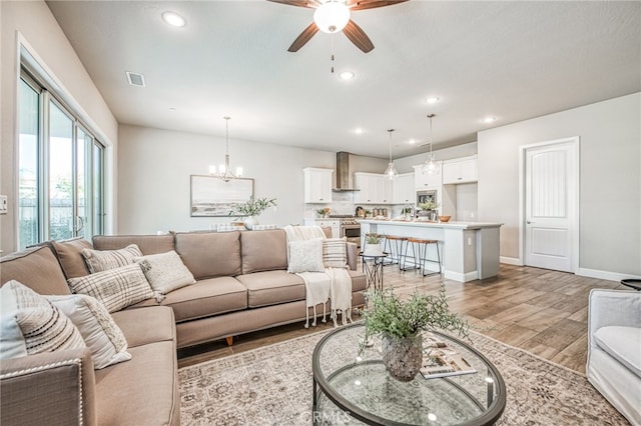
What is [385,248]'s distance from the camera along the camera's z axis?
6.00 meters

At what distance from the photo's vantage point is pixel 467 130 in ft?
18.5

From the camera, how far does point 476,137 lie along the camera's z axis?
6180 mm

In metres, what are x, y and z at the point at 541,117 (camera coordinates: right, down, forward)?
(3.96, -1.71, 4.86)

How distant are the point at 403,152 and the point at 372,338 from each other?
279 inches

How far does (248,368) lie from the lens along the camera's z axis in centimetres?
195

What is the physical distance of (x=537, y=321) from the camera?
108 inches

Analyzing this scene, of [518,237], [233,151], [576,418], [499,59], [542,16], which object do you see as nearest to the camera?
[576,418]

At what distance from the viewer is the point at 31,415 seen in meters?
0.70

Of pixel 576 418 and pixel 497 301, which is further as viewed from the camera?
pixel 497 301

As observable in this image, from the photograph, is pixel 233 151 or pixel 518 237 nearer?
pixel 518 237

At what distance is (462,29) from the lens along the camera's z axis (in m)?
2.47

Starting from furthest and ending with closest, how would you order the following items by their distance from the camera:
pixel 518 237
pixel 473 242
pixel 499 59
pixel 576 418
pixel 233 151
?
pixel 233 151, pixel 518 237, pixel 473 242, pixel 499 59, pixel 576 418

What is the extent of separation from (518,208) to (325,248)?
4.35 meters

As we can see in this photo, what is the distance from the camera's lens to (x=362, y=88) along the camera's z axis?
368cm

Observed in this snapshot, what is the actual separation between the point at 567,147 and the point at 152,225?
7.83 metres

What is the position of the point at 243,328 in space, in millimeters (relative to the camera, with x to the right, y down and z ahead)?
(-652, 984, 2305)

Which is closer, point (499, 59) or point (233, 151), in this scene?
point (499, 59)

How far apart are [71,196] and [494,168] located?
6.90 meters

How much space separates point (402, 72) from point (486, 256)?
10.4 feet

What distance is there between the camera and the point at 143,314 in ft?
5.91

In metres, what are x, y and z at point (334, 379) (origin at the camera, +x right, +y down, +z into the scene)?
(0.07, 0.82, 1.33)

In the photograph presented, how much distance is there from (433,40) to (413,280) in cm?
325
